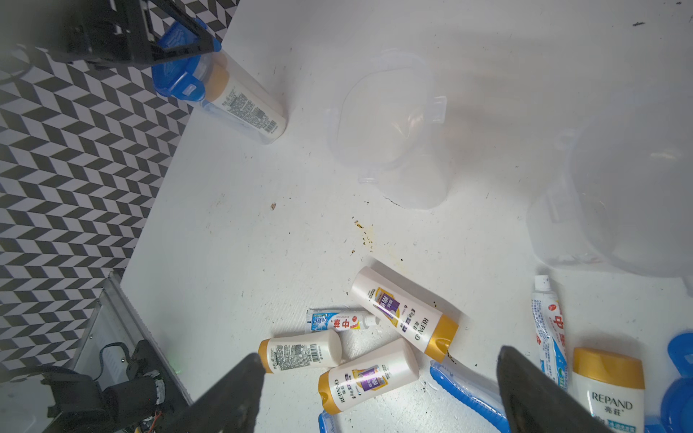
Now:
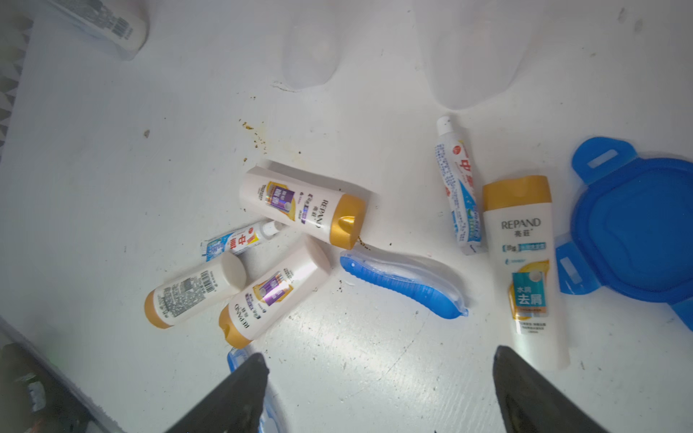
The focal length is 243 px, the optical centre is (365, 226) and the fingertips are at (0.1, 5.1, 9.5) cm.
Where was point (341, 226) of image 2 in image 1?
[437, 345]
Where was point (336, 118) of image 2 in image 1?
[438, 240]
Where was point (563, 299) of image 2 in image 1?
out of view
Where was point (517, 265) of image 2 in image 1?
out of view
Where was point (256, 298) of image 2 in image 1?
[354, 381]
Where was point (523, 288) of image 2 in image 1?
out of view
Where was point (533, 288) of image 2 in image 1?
out of view
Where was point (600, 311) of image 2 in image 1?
out of view
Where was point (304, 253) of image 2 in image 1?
[401, 355]
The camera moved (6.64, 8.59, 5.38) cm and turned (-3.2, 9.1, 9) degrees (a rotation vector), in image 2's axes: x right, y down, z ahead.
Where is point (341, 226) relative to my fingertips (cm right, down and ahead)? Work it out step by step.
In image 1: (437, 345)
Lens distortion: small, but non-square pixels can throw off triangulation
Estimated depth ≈ 19.7 cm
Right of the camera = (x - centre x) × depth / focal length = (341 - 365) × 19.7 / 243 = -1.9 cm
Down from the camera = (y - centre y) × depth / focal length = (226 - 226) × 19.7 / 243 = 0.0 cm
From the fingertips = (right, down, depth) - fingertips = (-1.9, 0.0, 19.7) - (0.1, 5.1, 9.5) = (-2.0, -5.1, 10.2) cm
Is that point where the fingertips would close? no
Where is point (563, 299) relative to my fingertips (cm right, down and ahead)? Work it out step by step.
In image 1: out of view, so can't triangulate
Estimated depth ≈ 17.2 cm
Right of the camera ≈ 14.0 cm
Down from the camera ≈ 4.8 cm
From the fingertips = (right, down, depth) - fingertips = (14.0, 4.8, 17.2) - (0.1, 5.1, 9.5) = (13.9, -0.3, 7.7) cm
Is that point where the fingertips would close? no
